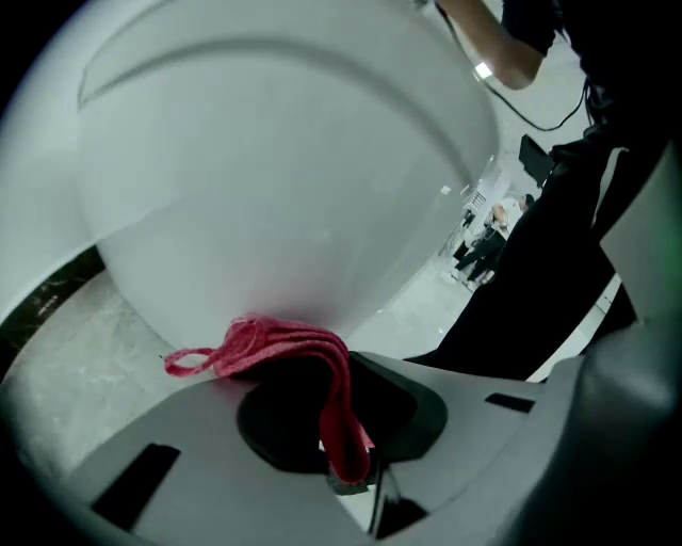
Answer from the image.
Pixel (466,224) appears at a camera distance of 272.6 centimeters.
